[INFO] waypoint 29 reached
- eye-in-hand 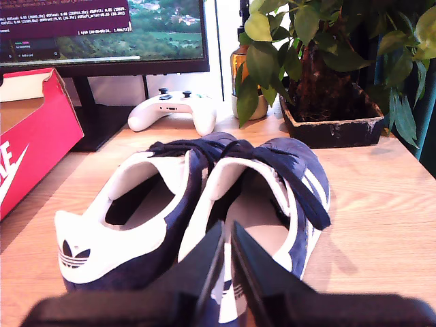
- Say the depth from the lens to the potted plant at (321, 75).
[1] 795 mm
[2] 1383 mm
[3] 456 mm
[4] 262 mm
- 3
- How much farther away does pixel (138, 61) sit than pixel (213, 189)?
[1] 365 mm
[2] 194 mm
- 2
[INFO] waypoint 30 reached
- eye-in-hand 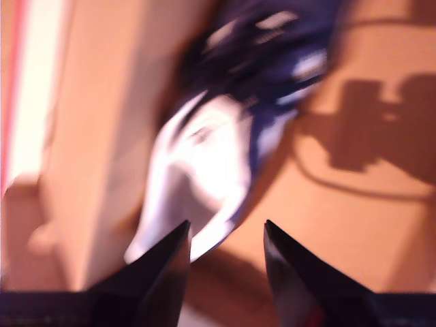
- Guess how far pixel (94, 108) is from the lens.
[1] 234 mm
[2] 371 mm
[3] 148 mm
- 1
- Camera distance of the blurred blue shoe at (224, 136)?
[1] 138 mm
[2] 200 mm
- 2
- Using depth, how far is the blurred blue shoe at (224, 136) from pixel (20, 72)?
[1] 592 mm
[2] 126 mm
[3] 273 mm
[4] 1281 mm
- 3
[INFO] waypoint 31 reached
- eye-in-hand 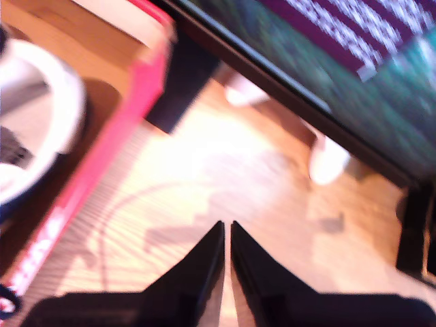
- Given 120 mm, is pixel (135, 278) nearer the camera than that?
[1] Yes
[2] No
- 2
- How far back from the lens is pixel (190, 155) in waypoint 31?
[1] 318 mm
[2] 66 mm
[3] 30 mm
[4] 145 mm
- 1
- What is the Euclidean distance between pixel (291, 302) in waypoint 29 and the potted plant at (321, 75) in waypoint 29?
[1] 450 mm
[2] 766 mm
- 1
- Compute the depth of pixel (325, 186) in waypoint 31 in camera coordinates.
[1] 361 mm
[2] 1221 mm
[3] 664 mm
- 1
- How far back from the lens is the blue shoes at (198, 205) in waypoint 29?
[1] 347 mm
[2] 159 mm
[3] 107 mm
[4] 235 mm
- 4
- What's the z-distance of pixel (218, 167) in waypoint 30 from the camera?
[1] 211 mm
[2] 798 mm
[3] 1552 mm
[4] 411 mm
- 1
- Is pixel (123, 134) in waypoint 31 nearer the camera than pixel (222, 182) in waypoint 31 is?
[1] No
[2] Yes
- 2
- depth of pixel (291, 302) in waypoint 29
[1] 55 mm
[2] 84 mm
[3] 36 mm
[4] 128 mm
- 1
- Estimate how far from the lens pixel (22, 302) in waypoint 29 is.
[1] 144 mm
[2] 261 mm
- 2
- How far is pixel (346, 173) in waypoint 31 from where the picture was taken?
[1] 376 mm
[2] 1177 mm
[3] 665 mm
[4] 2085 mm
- 1
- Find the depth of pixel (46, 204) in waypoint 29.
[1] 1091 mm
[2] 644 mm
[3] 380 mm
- 3
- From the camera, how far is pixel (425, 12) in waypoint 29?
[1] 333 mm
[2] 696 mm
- 1
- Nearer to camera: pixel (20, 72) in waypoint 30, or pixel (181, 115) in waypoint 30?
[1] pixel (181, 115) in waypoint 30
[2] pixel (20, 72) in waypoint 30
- 1
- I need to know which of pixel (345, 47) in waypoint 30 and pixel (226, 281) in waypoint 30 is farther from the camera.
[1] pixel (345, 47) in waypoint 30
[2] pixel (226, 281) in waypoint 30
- 2
